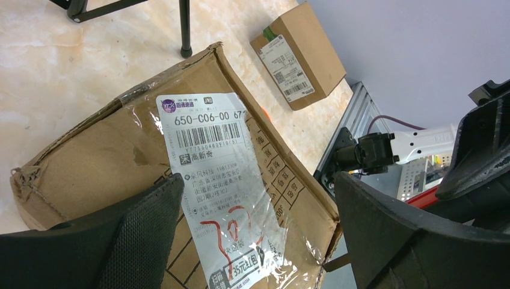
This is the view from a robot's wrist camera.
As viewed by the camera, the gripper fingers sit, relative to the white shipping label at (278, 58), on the left.
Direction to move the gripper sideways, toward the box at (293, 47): right.
